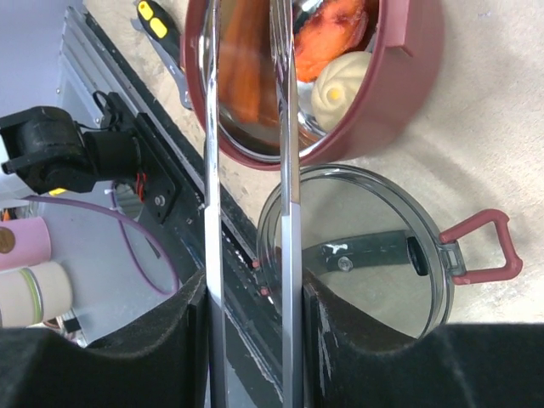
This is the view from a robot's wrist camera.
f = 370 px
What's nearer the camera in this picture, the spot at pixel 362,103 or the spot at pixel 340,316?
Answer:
spot at pixel 340,316
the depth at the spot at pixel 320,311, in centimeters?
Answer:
9.2
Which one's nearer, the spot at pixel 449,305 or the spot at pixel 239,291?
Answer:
spot at pixel 449,305
